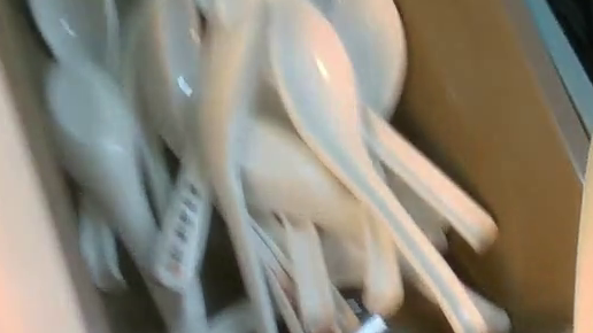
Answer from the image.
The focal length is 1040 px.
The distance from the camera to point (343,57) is 444 mm.
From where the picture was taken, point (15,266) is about 274 mm away.
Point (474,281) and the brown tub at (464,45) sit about 108 mm from each other.
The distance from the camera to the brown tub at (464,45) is 461 mm.
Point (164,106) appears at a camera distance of 429 mm.
